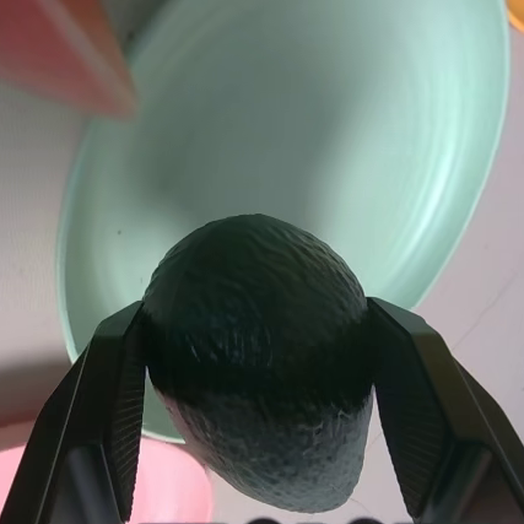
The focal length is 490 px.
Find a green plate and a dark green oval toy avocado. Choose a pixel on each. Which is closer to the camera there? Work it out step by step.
Green plate: at (340, 114), depth ≈ 17.8 cm
Dark green oval toy avocado: at (255, 308), depth ≈ 9.9 cm
Comparison: 9.9 < 17.8
Closer: dark green oval toy avocado
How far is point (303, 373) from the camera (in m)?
0.099
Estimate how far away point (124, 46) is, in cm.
13.1
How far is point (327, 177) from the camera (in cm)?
19.0
